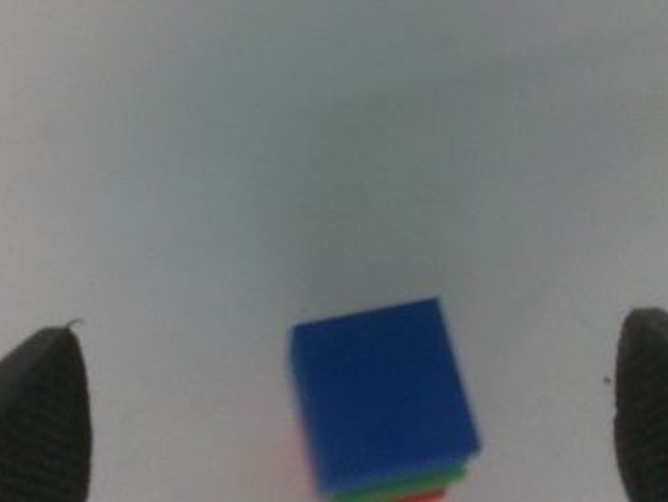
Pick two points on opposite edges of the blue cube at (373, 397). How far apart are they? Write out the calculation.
Real size ≈ 4.9 cm
Edge pixels: (303, 413), (458, 378)
Size in pixels = sqrt((458 - 303)^2 + (413 - 378)^2) = 159 px
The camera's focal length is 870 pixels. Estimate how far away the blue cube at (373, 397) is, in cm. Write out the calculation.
Distance from the camera = focal length * real size / size in pixels = 870 * 4.9 / 159 = 26.8 cm
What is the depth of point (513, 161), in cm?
46.7
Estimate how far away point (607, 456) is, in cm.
40.7
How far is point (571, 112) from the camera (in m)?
0.483
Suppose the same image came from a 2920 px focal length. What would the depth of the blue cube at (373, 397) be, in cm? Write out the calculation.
Distance from the camera = focal length * real size / size in pixels = 2920 * 4.9 / 159 = 90.0 cm
